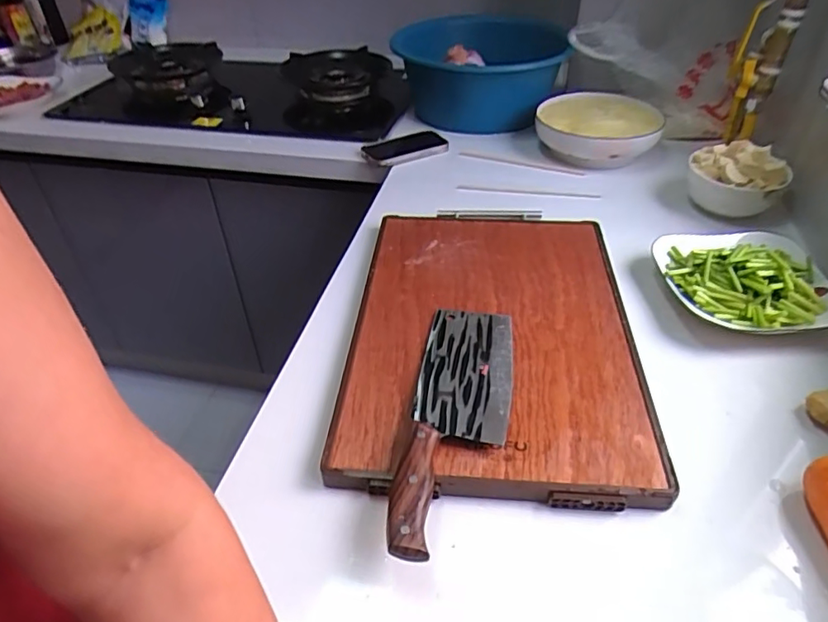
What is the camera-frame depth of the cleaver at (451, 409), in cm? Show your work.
Edge pixels: (485, 313), (424, 562)
Real size parallel to the image plane ≈ 23.2 cm
Size in the image = √((485 - 424)² + (562 - 313)²) = 256 px
Focal length ≈ 550 px
Depth = focal length × real size / size in the image = 550 × 23.2 / 256 = 49.8 cm
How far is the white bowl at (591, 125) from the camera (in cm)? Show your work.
Edge pixels: (534, 126), (665, 126)
Real size parallel to the image plane ≈ 22.1 cm
Size in the image = 665 - 534 = 131 px
Depth = focal length × real size / size in the image = 550 × 22.1 / 131 = 92.8 cm
